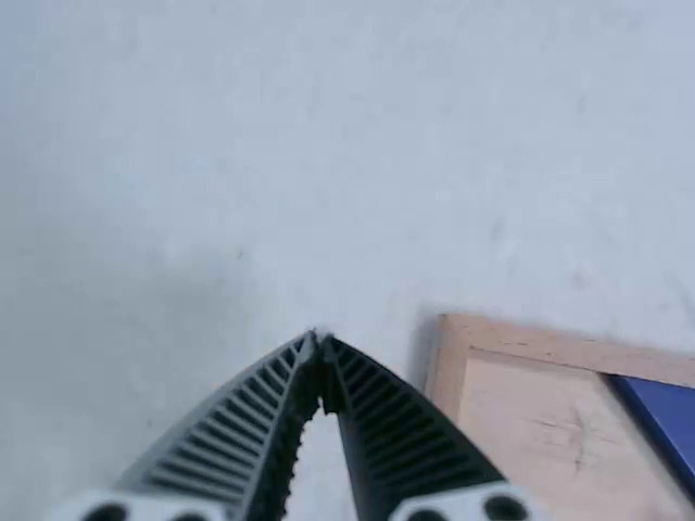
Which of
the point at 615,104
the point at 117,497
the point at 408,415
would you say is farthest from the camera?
the point at 615,104

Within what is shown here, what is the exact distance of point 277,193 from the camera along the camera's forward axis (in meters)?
0.173

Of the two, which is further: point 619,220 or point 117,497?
point 619,220

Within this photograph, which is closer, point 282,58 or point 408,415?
point 408,415

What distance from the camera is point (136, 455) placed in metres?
0.157

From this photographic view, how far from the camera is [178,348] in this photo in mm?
163

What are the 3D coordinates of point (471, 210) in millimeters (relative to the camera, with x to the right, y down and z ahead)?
(45, -19, 178)

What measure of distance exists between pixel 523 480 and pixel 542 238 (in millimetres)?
84

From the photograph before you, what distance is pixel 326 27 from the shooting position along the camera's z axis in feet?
0.604

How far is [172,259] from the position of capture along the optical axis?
0.548 feet

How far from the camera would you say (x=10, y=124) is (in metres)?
0.170

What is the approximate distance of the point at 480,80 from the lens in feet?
0.610

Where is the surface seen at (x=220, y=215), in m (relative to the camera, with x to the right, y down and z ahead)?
(-0.044, -0.016, 0.171)

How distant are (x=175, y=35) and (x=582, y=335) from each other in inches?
7.15

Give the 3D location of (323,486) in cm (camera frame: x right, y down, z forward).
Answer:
(-0.8, 7.3, 16.0)

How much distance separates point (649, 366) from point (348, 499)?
0.115 meters

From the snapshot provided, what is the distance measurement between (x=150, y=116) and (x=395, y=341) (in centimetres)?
11.7

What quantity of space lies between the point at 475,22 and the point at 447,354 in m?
0.126

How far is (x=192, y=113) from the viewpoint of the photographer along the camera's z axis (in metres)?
0.175

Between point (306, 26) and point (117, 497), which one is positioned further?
point (306, 26)

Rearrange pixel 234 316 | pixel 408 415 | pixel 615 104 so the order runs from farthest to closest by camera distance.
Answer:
pixel 615 104 > pixel 234 316 > pixel 408 415

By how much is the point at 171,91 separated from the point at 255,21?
1.62 inches

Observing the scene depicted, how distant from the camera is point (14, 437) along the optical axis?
0.508ft
